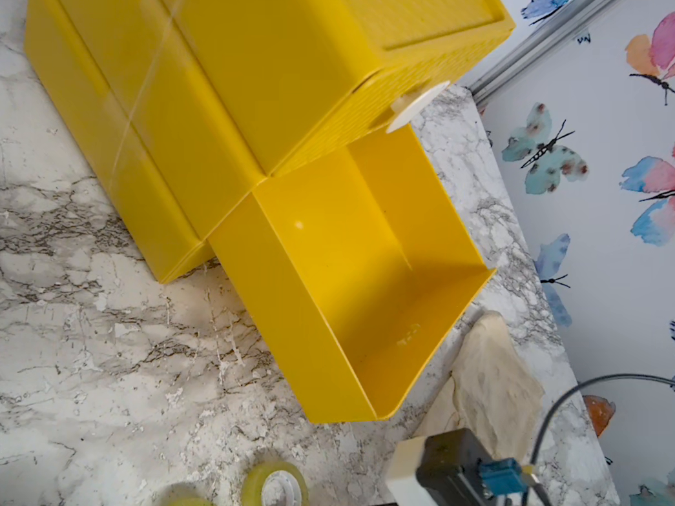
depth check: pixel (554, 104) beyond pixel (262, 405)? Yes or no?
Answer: Yes
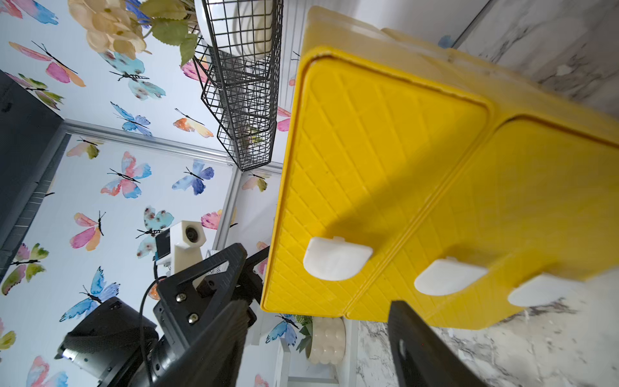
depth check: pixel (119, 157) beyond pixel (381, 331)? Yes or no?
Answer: Yes
